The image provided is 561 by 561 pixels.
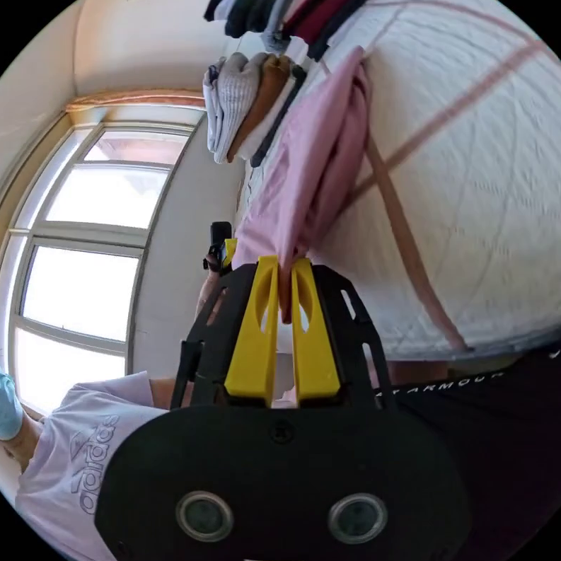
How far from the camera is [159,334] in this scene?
0.95 m

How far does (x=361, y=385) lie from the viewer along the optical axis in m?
0.06

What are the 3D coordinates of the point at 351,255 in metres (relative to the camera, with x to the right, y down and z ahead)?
(0.060, -0.021, 0.162)

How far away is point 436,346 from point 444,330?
2.8 centimetres

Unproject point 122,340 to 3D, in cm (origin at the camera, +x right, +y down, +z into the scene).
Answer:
(-106.4, 39.1, 104.5)

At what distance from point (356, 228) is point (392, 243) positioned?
0.04m

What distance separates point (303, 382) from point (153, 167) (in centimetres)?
198.6

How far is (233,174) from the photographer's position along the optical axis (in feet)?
4.34

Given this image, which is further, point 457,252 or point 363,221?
point 363,221

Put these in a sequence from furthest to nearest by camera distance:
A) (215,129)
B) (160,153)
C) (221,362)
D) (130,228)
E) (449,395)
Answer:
(160,153), (130,228), (215,129), (449,395), (221,362)

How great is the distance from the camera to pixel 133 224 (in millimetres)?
1225

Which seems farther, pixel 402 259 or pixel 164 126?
pixel 164 126

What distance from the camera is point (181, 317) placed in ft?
3.30

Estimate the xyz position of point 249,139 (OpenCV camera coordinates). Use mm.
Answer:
(-101, -450, 539)

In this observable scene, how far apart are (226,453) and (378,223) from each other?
0.507ft

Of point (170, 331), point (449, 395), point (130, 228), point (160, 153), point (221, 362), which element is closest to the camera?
point (221, 362)

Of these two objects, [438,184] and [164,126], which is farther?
[164,126]

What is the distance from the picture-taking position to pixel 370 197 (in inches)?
5.51

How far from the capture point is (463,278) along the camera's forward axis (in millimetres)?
82

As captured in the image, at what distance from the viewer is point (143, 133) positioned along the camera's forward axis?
1.47 m

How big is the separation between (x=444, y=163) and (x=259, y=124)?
1.944 feet

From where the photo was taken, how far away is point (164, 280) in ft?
3.36
